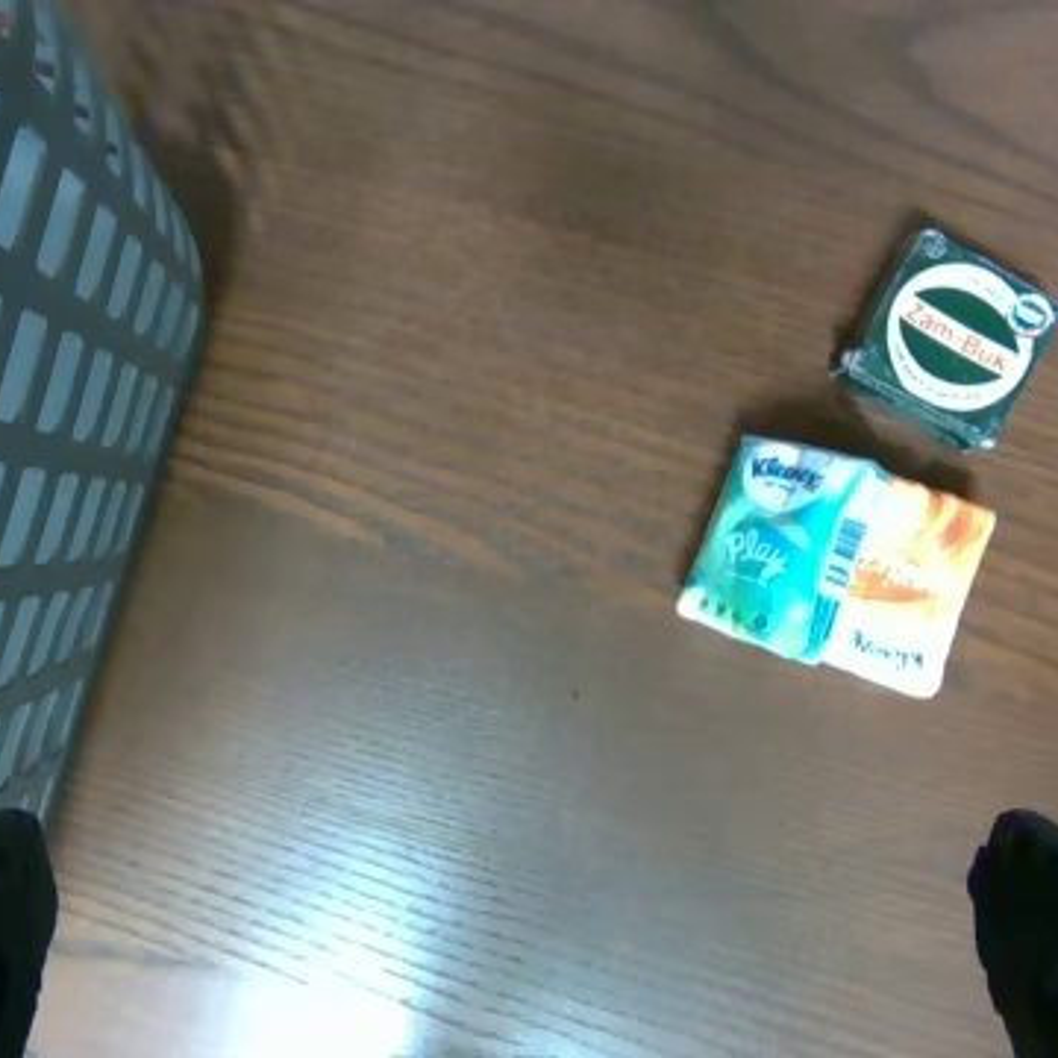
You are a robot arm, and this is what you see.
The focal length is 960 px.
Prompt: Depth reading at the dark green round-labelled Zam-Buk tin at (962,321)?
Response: 35.9 cm.

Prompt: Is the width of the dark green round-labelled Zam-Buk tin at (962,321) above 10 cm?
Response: No.

